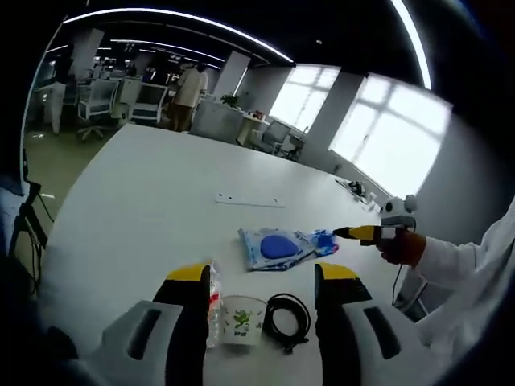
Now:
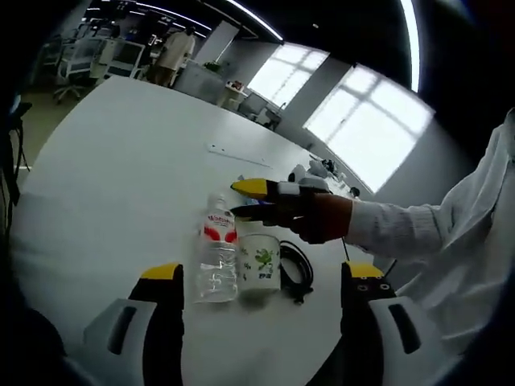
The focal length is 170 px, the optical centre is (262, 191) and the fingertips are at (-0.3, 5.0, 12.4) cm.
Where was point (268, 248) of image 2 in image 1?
[247, 310]
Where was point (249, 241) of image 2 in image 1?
[231, 302]
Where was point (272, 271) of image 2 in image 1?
[248, 330]
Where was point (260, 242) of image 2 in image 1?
[240, 304]
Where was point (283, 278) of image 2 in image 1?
[271, 333]
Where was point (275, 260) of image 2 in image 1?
[254, 319]
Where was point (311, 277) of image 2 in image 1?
[307, 327]
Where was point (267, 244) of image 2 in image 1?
[247, 305]
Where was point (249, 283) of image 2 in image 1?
[226, 338]
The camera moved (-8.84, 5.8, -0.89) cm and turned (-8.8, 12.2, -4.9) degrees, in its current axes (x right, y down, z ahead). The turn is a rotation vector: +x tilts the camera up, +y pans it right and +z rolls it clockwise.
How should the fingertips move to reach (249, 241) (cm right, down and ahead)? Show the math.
In image 1: (231, 302)
Lens distortion: too large to triangulate
Estimated depth ≈ 22.9 cm
Right of the camera ≈ -1.8 cm
Down from the camera ≈ 7.0 cm
Offset = (right, down, depth) − fingertips = (-1.8, 7.0, 22.9) − (-0.3, 5.0, 12.4) = (-1.5, 2.0, 10.5) cm
Would the fingertips close on that exact spot? no
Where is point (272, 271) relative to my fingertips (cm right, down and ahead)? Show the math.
In image 1: (248, 330)
Lens distortion: too large to triangulate
Estimated depth ≈ 20.6 cm
Right of the camera ≈ 1.3 cm
Down from the camera ≈ 10.5 cm
Offset = (right, down, depth) − fingertips = (1.3, 10.5, 20.6) − (-0.3, 5.0, 12.4) = (1.6, 5.5, 8.2) cm
Would the fingertips close on that exact spot? no
